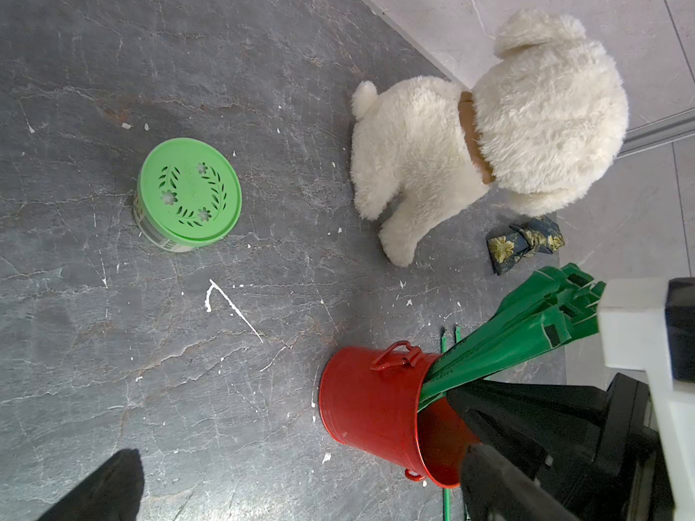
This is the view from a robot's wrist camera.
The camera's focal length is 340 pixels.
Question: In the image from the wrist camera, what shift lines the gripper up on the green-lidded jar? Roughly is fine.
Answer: 8 centimetres to the left; 4 centimetres up

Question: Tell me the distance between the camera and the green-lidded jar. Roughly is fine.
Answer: approx. 22 centimetres

